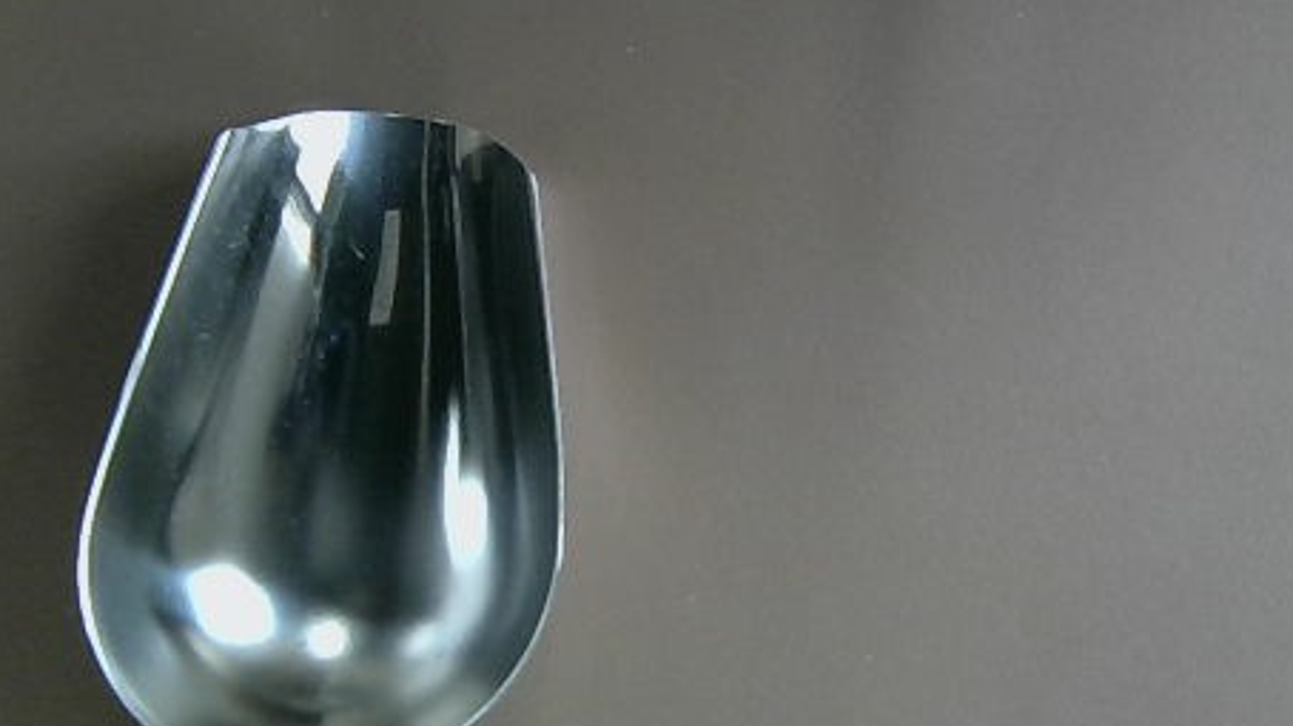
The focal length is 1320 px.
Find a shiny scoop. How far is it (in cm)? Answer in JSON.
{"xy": [343, 491], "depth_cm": 28.7}
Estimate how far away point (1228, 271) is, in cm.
33.1
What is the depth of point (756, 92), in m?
0.32
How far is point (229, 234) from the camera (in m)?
0.29
